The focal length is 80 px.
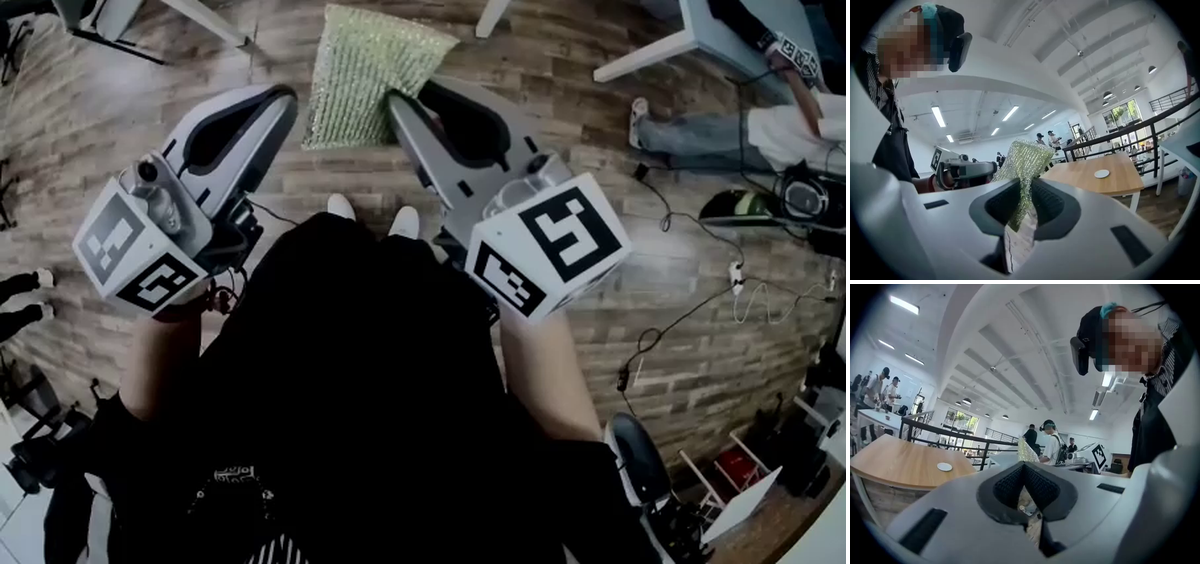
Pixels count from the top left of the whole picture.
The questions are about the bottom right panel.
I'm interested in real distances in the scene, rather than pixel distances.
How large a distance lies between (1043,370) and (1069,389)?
1.319m

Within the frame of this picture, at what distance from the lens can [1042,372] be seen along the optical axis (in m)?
2.622

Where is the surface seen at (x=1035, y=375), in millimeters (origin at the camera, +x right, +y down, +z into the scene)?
(410, -1761, 2844)

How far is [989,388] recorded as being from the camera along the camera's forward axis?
4.526 meters

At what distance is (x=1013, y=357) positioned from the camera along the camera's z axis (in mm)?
2179

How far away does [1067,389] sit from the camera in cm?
296.9

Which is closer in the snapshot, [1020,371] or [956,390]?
[1020,371]

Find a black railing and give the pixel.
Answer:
(932, 428)

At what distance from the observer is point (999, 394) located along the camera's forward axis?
5.222 metres

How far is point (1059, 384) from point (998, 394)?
12.880 ft

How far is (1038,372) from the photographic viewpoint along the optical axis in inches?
104.86

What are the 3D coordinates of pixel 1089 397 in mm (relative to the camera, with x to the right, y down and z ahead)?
(2752, -1057, 2888)

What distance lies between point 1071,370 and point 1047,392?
5.836 ft

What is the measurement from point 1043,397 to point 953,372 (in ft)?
17.014

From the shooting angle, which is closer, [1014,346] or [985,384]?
[1014,346]

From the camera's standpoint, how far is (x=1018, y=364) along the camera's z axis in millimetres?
2520

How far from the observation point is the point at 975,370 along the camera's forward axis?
3232 mm

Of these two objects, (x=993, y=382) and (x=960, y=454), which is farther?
(x=993, y=382)
